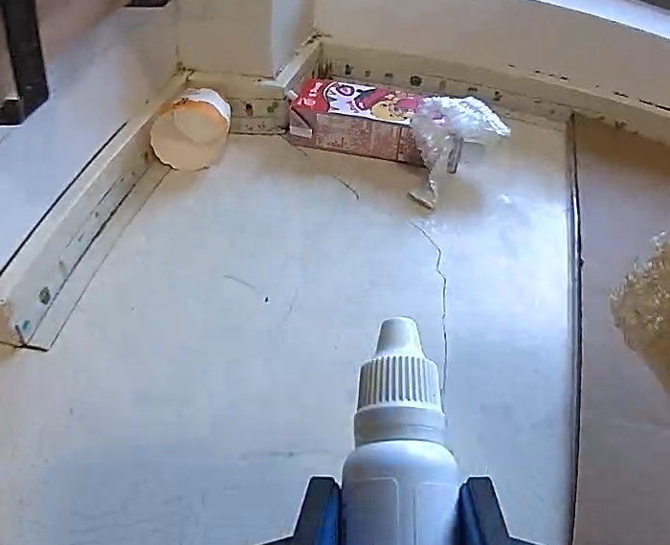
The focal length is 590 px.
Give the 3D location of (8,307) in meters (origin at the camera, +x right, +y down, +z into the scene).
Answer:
(-0.189, 0.015, 0.304)

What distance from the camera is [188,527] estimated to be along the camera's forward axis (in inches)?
9.97

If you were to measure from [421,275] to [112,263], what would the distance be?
203 millimetres

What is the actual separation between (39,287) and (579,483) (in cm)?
32.7

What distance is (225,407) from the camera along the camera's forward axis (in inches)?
11.85

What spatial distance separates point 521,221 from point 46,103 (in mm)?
330

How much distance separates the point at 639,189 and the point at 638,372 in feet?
0.635

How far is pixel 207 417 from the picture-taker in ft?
0.973

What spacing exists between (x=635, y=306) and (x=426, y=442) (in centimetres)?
8.5

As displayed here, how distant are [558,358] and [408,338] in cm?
23.1

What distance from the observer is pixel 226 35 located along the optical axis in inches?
17.41

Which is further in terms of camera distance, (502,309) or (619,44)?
(619,44)

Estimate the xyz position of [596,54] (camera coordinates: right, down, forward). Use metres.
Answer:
(0.229, -0.205, 0.472)

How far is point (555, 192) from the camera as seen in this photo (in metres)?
0.440

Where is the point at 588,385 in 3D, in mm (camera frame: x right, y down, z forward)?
(142, 61, 305)

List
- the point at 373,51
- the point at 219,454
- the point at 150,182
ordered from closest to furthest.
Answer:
the point at 219,454
the point at 150,182
the point at 373,51

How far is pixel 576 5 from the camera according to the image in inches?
18.36

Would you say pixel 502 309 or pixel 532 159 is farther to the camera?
pixel 532 159

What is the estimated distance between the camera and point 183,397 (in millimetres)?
305

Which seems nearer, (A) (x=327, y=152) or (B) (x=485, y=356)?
(B) (x=485, y=356)

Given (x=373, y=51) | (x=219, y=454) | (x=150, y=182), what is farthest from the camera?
(x=373, y=51)

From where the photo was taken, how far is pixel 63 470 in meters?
0.271

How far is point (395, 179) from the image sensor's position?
0.441m
